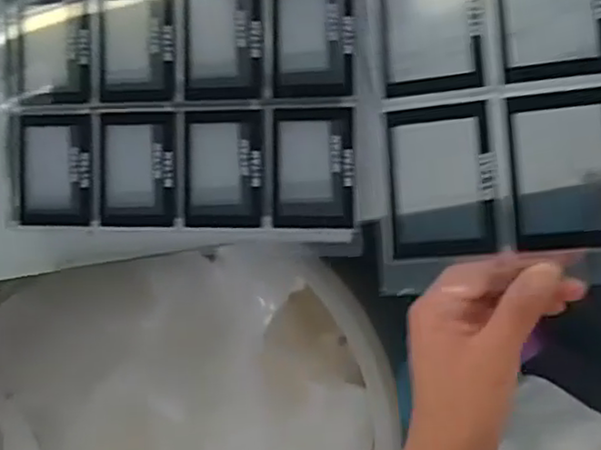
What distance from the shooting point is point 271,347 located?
857 mm

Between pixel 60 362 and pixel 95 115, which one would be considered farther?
pixel 60 362

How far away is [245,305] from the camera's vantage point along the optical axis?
0.848 m

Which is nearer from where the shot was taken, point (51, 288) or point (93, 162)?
point (93, 162)

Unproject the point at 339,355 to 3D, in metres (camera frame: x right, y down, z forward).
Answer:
(0.050, 0.164, 0.861)

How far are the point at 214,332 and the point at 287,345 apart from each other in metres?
0.092

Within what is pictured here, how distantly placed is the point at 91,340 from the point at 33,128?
42.1 cm

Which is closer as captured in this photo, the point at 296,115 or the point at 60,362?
the point at 296,115

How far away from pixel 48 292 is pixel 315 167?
50.7 centimetres

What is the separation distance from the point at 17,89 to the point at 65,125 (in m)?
0.050

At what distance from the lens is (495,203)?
365 millimetres

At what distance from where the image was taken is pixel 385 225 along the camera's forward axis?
15.21 inches

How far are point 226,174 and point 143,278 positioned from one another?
361 mm

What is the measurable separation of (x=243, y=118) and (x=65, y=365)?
526 millimetres

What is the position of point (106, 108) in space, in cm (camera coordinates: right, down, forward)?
(-14.3, -8.7, 52.5)

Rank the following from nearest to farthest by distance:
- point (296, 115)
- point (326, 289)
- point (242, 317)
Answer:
point (296, 115) < point (326, 289) < point (242, 317)

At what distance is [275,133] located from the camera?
49.2 centimetres

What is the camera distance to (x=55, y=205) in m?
0.540

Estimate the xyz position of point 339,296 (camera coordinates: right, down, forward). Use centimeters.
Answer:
(4.1, 7.4, 70.9)

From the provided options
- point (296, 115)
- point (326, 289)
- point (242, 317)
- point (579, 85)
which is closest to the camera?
point (579, 85)

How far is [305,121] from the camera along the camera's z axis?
1.598 ft

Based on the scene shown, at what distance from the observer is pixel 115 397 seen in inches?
32.48

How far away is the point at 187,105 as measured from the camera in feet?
1.668
